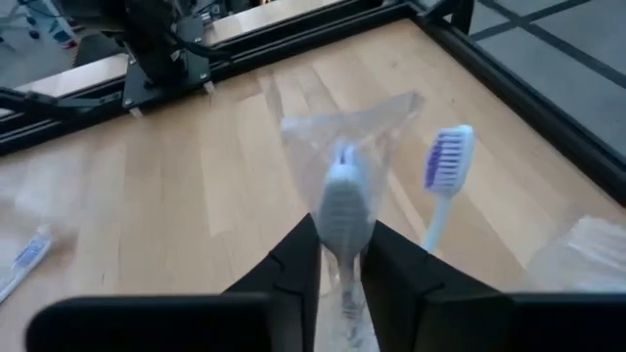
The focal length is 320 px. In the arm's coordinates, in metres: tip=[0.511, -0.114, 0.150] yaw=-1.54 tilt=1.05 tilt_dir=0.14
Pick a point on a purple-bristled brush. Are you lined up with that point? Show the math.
Purple-bristled brush: at (445, 166)
Where the gripper would land if lowered straight down: (342, 227)
Error right in the picture ≈ 0.047 m
Error up in the picture ≈ 0.041 m
Picture right, in the arm's axes = (cos(yaw), sin(yaw)) = (cos(-1.54), sin(-1.54)) = (0.031, -1.000)
Picture up, in the arm's axes = (-sin(yaw), cos(yaw)) = (1.000, 0.031)
Move = error right × picture right + error up × picture up = 0.047 × (0.031, -1.000) + 0.041 × (1.000, 0.031) = (0.042, -0.046) m
New position = tip + move = (0.511, -0.114) + (0.042, -0.046) = (0.553, -0.160) m
Length of the move = √(0.042² + (-0.046)²) = 0.062 m
Lined up (within 0.02 m)? 0.062 ≥ 0.02, so no
